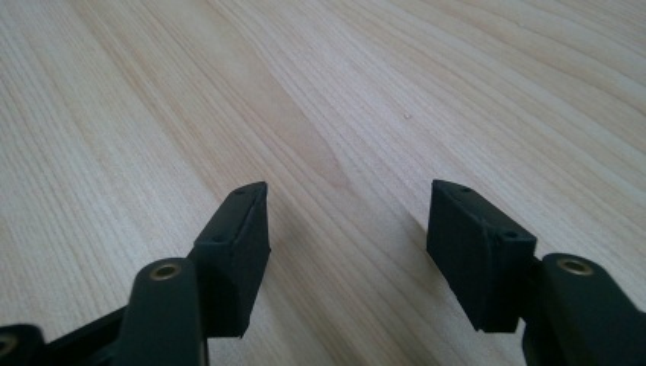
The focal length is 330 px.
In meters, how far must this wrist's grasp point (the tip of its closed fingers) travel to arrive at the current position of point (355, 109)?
0.041

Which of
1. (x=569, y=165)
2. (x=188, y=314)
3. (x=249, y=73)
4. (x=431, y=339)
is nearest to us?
(x=188, y=314)

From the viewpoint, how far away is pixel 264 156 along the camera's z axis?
12.3cm

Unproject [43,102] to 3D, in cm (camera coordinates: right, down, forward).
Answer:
(-11.6, -3.3, 13.7)

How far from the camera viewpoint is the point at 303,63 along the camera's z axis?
0.142 metres

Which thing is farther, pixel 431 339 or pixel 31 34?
pixel 31 34

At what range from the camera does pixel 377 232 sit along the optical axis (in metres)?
0.110

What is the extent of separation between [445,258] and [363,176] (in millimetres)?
44

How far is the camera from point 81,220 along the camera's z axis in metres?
0.115

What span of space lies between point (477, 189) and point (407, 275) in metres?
0.040

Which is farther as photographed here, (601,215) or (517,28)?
(517,28)

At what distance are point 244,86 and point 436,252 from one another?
0.098m

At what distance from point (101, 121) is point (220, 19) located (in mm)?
70

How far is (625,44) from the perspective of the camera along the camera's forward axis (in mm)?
141

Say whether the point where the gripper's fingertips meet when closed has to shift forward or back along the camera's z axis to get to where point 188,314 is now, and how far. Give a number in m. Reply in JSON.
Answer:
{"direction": "back", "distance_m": 0.060}

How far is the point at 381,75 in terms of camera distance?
138 mm

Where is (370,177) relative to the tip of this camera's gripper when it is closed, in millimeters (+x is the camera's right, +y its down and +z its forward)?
(8, -8, 6)

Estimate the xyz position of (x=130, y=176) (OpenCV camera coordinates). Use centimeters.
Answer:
(-7.1, -0.2, 12.1)

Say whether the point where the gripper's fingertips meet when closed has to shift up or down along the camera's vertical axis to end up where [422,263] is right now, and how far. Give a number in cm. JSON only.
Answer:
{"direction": "down", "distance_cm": 1.9}

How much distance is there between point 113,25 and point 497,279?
0.186 meters

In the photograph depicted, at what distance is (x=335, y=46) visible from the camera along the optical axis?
0.145 m

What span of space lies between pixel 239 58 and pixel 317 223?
0.271 ft

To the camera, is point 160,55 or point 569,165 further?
point 160,55

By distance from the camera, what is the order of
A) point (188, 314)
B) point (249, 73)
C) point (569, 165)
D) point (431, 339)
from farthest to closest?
point (249, 73)
point (569, 165)
point (431, 339)
point (188, 314)

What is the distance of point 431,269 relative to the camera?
105mm

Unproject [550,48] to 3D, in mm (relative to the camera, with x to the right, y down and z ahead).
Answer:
(99, -58, 142)

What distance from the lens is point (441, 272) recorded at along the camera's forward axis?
10.4 centimetres
